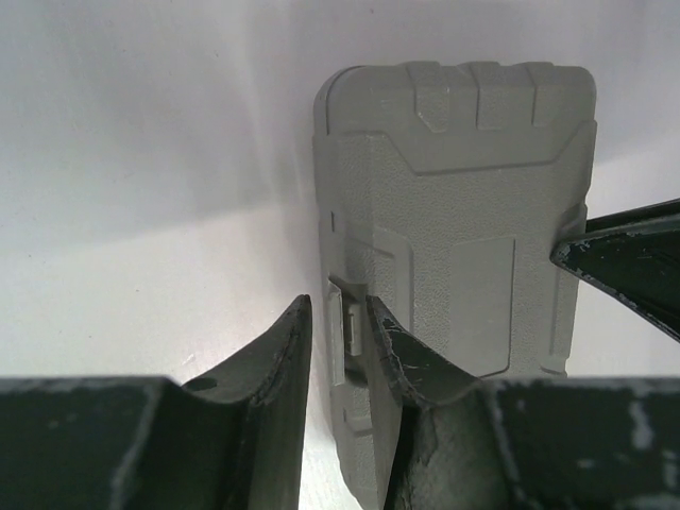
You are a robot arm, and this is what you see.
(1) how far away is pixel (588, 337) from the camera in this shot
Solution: I'd estimate 27.5 centimetres.
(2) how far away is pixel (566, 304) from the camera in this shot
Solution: I'd estimate 19.3 centimetres.
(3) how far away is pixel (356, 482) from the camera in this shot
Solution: I'd estimate 18.9 centimetres.
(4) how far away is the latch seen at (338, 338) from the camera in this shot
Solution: I'd estimate 16.7 centimetres.
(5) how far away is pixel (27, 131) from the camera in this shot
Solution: I'd estimate 14.6 centimetres.
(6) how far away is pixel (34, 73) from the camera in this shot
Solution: I'd estimate 14.2 centimetres.
